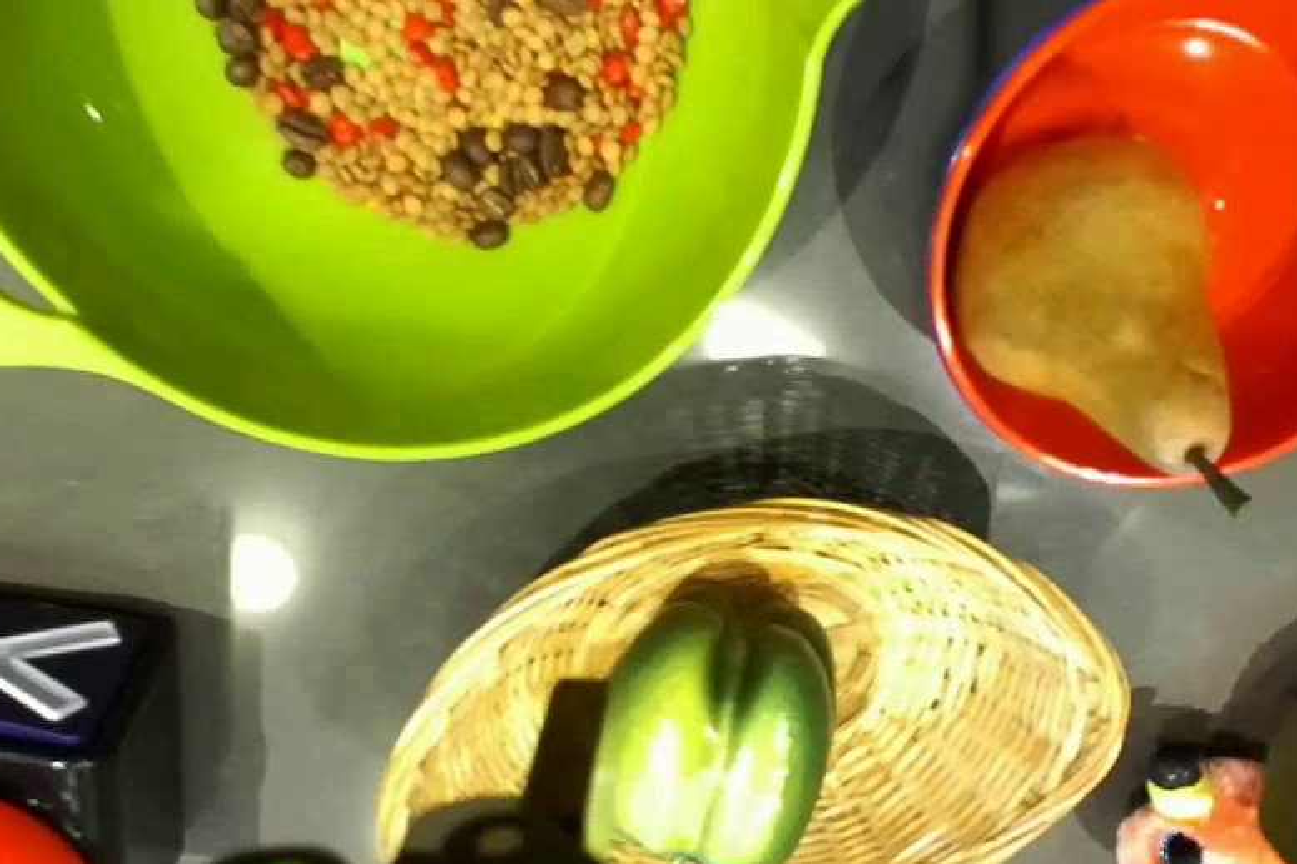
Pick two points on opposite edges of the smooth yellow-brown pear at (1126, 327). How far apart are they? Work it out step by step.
Real size ≈ 6.1 cm
Edges: (967, 352), (1212, 315)
Size in the image = √((1212 − 967)² + (352 − 315)²) = 248 px
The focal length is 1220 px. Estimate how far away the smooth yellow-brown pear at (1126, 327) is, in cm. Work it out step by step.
Distance = focal length × real size ÷ size in the image = 1220 × 6.1 ÷ 248 = 30.0 cm
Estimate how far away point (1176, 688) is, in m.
0.468
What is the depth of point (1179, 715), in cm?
47.5
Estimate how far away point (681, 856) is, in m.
0.379
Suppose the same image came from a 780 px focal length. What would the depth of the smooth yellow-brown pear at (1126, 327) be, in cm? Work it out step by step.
Distance = focal length × real size ÷ size in the image = 780 × 6.1 ÷ 248 = 19.2 cm
